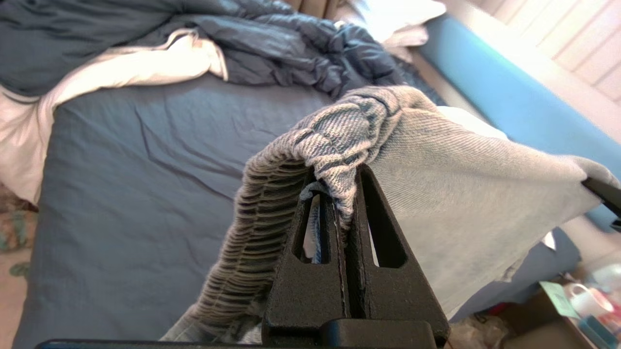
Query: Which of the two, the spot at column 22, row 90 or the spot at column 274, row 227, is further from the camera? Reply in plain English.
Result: The spot at column 22, row 90 sits farther back.
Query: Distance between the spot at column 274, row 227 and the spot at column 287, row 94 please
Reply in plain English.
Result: About 107.3 centimetres apart.
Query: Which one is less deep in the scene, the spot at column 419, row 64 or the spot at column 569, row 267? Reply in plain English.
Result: Should be the spot at column 569, row 267.
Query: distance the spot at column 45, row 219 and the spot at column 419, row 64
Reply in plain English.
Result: They're about 201.9 centimetres apart.
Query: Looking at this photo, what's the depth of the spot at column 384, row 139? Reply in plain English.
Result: Somewhere near 13.8 centimetres.
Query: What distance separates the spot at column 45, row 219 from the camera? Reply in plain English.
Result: 59.4 centimetres, roughly.
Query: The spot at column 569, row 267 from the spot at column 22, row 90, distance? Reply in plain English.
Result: 194.1 centimetres or so.
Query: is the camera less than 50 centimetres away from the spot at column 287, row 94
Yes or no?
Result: No.
